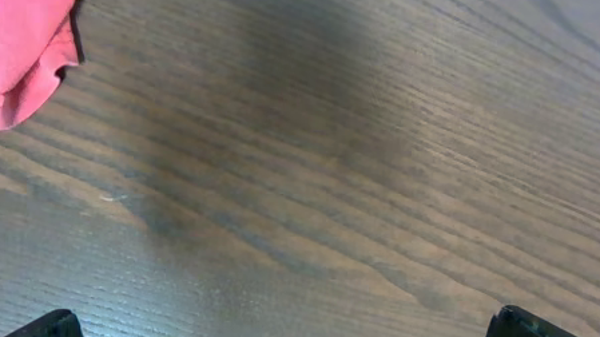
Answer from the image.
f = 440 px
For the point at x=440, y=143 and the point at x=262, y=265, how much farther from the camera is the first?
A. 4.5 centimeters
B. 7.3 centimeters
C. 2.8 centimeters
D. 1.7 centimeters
A
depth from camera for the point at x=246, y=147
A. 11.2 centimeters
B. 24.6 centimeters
B
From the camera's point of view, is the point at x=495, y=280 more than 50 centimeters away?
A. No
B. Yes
A
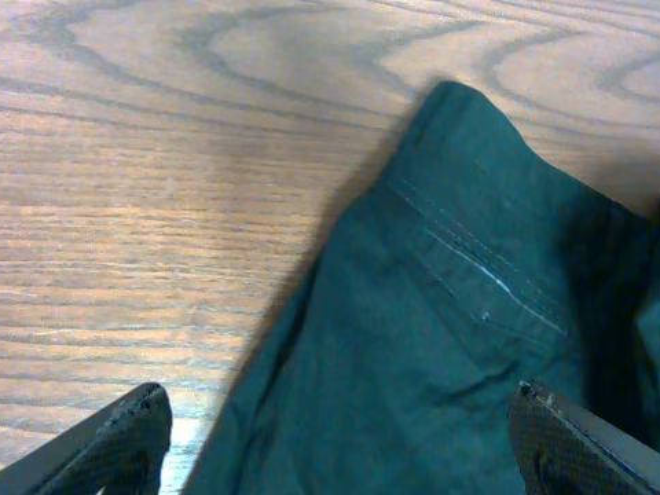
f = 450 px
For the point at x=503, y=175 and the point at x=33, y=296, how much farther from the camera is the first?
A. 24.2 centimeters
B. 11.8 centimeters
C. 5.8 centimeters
C
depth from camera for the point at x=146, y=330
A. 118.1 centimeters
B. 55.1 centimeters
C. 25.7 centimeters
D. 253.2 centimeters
C
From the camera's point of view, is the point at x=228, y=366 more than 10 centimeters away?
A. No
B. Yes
B
